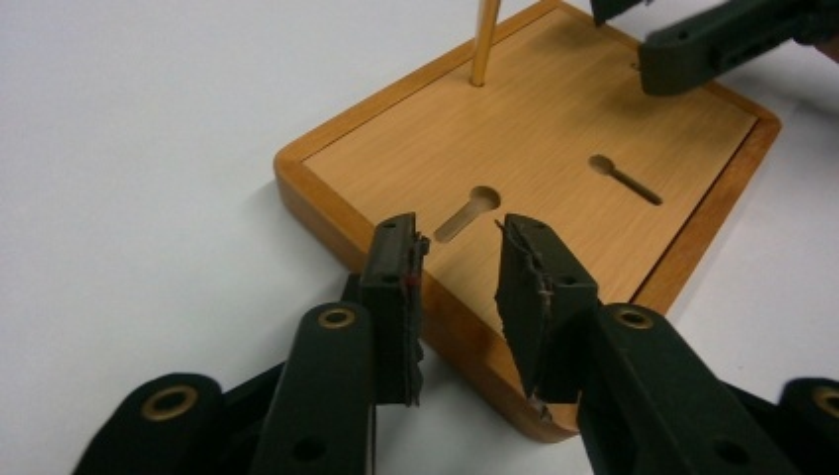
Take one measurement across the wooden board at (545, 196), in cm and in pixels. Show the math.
Real size ≈ 11.8 cm
Endpoints: (396, 84), (675, 295)
Apparent size = √((675 - 396)² + (295 - 84)²) = 350 px
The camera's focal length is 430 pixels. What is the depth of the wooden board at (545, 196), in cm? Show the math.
Distance = focal length · real size / apparent size = 430 · 11.8 / 350 = 14.5 cm
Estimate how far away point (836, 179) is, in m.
0.192
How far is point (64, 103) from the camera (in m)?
0.169
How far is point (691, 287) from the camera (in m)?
0.151
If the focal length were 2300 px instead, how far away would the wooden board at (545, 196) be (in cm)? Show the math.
Distance = focal length · real size / apparent size = 2300 · 11.8 / 350 = 77.5 cm
